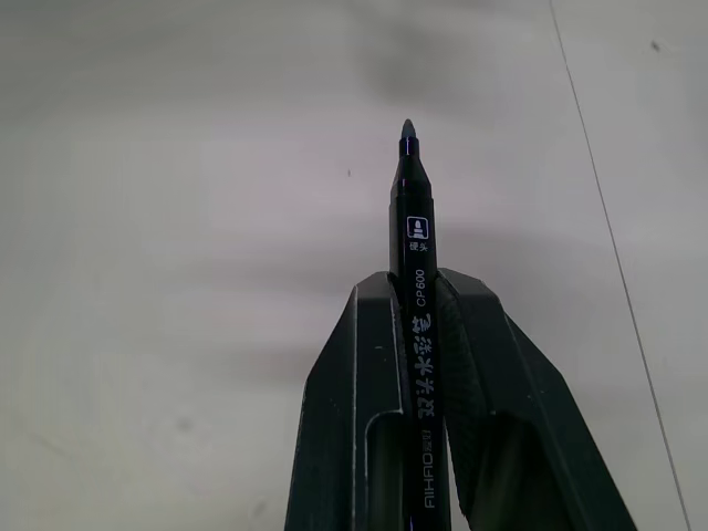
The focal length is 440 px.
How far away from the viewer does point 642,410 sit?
0.729 ft

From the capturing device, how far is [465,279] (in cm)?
8.8

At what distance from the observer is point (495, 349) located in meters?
0.065

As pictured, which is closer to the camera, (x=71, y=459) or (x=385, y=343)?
(x=385, y=343)

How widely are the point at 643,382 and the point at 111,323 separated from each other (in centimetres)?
25.7

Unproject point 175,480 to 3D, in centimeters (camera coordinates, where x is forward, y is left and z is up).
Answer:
(14.9, 5.9, -7.4)

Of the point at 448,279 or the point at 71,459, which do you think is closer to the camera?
the point at 448,279

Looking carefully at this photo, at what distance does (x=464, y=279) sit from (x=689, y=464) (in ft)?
0.739

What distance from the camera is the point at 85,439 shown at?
146mm

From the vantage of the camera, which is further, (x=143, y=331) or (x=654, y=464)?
(x=654, y=464)

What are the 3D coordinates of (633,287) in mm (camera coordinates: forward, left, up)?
(251, -165, -13)

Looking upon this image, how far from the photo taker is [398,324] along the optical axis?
0.073m

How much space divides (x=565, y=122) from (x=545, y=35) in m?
0.076

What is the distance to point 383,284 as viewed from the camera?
8.9 centimetres

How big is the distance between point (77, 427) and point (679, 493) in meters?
0.270

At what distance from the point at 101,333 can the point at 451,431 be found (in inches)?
5.41

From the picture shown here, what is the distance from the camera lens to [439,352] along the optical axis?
0.282 feet

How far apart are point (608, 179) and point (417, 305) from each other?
249mm

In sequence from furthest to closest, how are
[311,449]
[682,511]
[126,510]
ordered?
[682,511] → [126,510] → [311,449]

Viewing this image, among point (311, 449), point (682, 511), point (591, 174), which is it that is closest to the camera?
point (311, 449)

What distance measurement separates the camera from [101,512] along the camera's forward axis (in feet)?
0.459

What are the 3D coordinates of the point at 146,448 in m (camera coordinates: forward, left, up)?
(0.150, 0.070, -0.064)

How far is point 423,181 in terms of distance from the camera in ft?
0.342
